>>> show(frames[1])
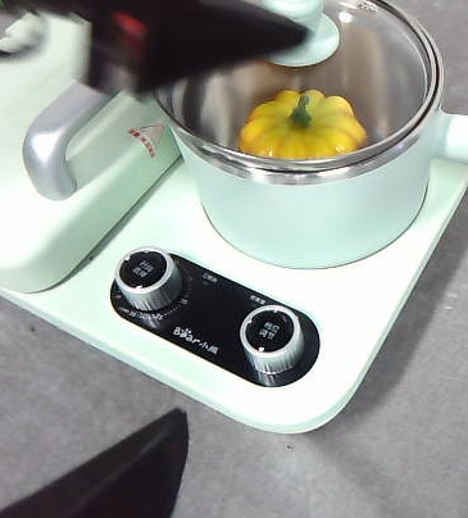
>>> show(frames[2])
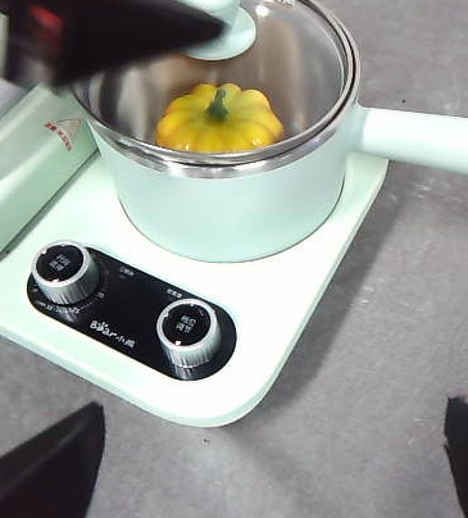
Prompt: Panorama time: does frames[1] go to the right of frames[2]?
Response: No.

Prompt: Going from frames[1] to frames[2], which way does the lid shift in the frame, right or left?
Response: Left.

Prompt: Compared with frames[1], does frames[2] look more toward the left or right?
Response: Right.

